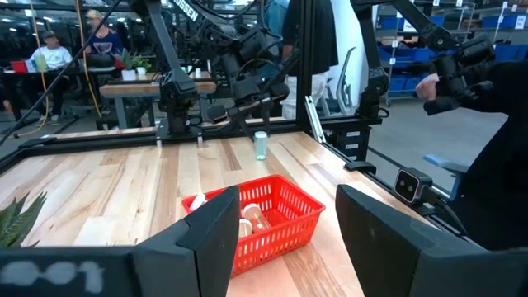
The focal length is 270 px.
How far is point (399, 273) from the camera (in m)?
0.064
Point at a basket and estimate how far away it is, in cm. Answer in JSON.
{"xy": [290, 207], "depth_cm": 38.9}
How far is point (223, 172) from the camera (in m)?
0.556
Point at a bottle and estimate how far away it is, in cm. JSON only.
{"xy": [261, 135], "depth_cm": 59.9}
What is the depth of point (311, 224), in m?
0.329
